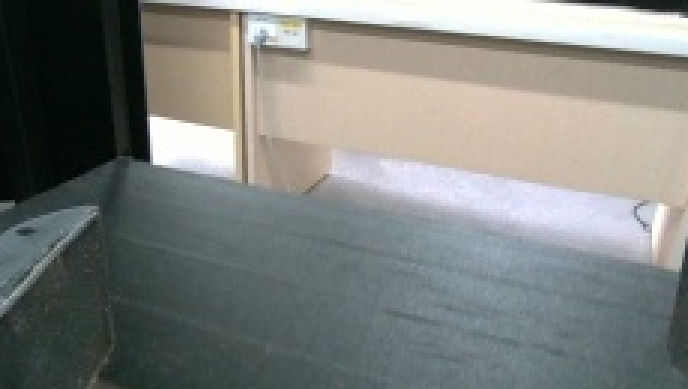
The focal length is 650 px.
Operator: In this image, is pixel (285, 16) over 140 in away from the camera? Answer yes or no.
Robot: No
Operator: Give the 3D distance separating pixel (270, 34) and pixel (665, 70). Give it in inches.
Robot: 34.3 in
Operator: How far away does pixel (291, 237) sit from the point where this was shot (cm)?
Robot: 34.0 cm
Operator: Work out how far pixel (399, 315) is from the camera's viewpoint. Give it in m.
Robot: 0.282 m
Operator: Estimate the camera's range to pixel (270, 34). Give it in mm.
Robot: 1579 mm
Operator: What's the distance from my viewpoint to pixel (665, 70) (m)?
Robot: 1.205 m
